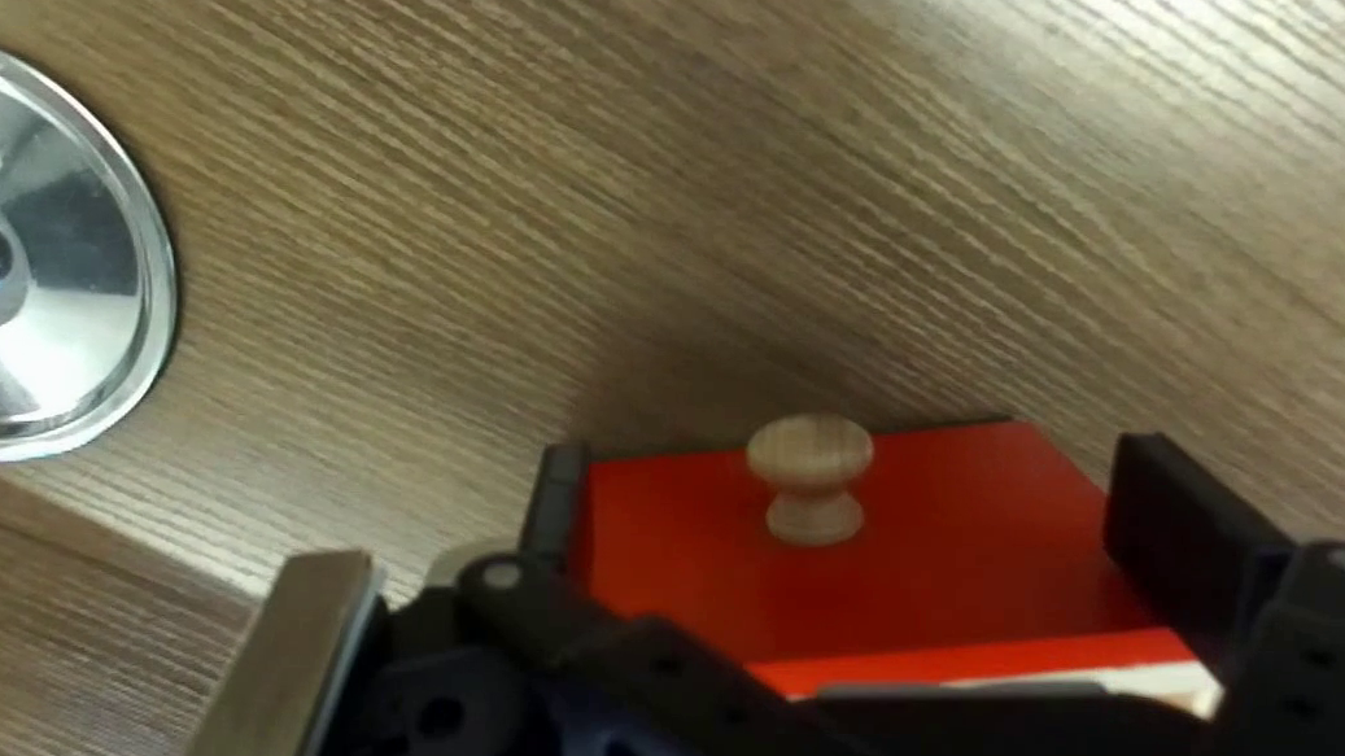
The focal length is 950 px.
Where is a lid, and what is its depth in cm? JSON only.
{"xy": [14, 236], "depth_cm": 21.3}
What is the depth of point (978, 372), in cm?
22.6
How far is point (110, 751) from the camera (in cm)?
26.5
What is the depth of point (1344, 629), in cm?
9.7
